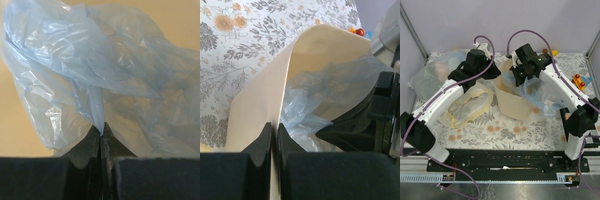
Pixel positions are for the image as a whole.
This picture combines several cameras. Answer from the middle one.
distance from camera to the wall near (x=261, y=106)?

172 millimetres

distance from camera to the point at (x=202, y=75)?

350 millimetres

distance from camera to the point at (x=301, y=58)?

198 millimetres

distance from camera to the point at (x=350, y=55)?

211 millimetres

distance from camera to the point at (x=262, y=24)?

447 millimetres

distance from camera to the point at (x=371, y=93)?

177 millimetres

